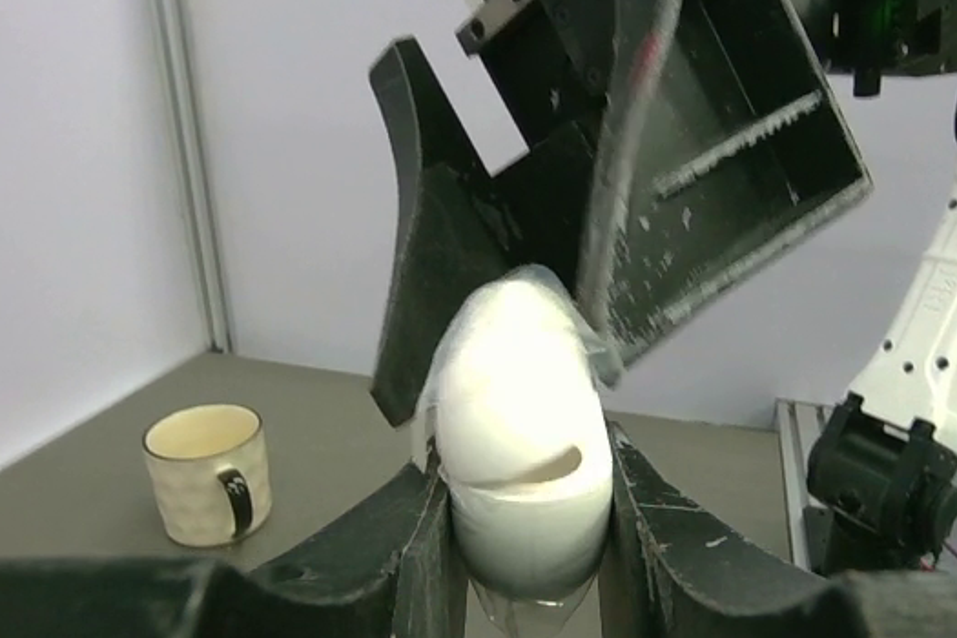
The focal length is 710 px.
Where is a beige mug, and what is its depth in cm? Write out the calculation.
Position in the image: (205, 451)
Endpoints: (195, 406), (227, 541)
Span in pixels = √((227 − 195)² + (541 − 406)²) = 139 px
Physical span ≈ 11.5 cm
Depth = focal length × physical span ÷ span in pixels = 710 × 11.5 ÷ 139 = 58.7 cm
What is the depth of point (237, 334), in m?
0.975
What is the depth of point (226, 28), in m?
0.816
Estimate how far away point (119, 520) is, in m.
0.596
